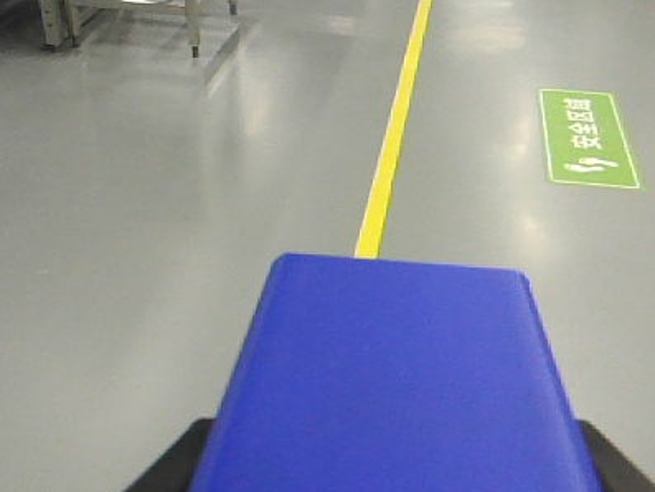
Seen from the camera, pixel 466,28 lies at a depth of 3552 millimetres.
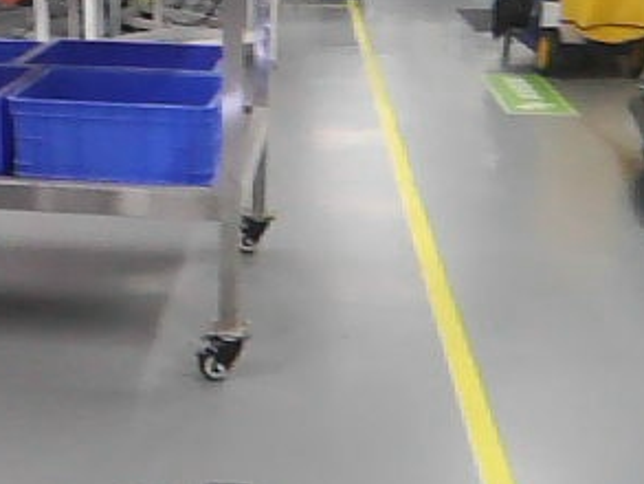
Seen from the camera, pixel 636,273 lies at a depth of 2849 millimetres.
